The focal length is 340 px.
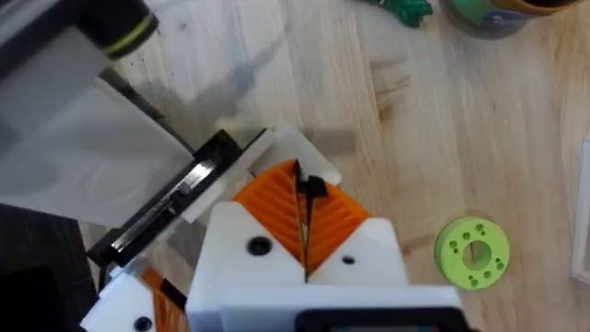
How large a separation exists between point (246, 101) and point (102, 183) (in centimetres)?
22.6

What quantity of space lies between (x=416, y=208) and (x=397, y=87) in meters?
0.149

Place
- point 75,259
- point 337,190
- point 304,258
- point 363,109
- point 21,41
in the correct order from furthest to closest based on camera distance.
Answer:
point 75,259 → point 363,109 → point 337,190 → point 304,258 → point 21,41

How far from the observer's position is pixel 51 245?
1.158m

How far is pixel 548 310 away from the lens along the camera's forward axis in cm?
44.4

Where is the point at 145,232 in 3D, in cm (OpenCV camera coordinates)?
(-8.9, 4.2, 19.6)

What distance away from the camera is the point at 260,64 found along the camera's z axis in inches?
14.97

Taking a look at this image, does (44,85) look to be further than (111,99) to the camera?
No

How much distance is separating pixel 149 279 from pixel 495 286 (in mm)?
420

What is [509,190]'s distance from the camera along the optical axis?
425 millimetres

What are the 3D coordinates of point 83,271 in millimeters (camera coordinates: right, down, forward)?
(-754, 388, 1177)

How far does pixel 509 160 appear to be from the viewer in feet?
1.384

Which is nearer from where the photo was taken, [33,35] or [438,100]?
[33,35]

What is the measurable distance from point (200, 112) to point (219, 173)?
20.4 centimetres

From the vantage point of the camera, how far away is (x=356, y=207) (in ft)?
0.563

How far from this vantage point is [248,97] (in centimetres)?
38.2

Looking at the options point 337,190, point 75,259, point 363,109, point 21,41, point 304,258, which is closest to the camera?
point 21,41

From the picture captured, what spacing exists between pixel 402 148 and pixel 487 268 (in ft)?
0.589

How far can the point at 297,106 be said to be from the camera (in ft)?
1.274

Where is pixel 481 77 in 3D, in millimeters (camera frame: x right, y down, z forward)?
(222, -102, 410)

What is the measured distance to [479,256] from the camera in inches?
16.62

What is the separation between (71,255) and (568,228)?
1376mm

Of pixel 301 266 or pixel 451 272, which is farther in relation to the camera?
pixel 451 272
